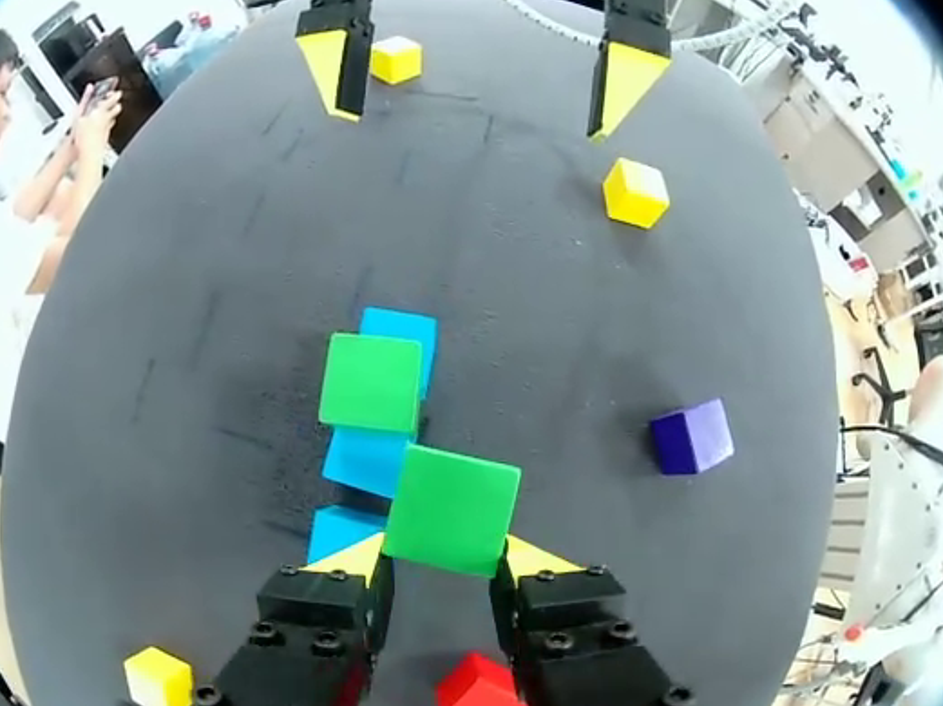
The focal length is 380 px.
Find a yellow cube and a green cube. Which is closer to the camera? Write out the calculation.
Yellow cube: at (634, 187), depth ≈ 17.6 cm
Green cube: at (453, 504), depth ≈ 9.3 cm
Compare the depths: 9.3 < 17.6
Closer to the camera: green cube
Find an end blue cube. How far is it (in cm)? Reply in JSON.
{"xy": [695, 440], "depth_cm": 14.7}
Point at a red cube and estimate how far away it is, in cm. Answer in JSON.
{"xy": [478, 701], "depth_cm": 12.3}
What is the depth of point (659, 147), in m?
0.227
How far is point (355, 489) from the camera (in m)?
0.168
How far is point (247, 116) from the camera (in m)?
0.220
